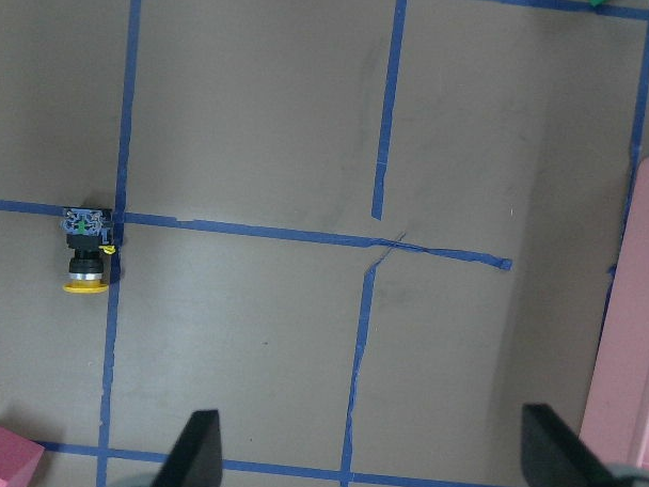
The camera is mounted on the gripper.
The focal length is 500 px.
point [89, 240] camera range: 44.3 centimeters
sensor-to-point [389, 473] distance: 49.7 centimeters
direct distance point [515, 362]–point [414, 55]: 30.9 centimeters
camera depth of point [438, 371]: 48.5 centimeters
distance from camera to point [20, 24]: 45.1 centimeters
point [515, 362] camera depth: 48.4 centimeters
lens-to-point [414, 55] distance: 45.2 centimeters
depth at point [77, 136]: 46.3 centimeters
